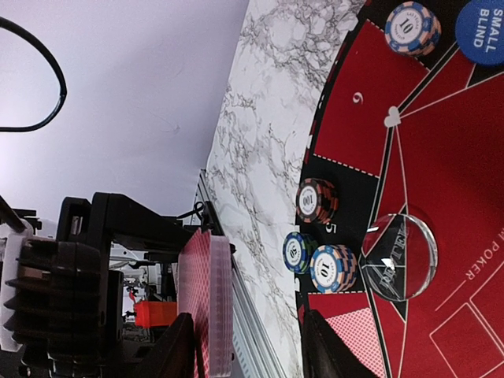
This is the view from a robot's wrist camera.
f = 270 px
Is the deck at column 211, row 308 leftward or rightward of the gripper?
left

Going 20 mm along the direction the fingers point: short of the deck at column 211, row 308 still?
no

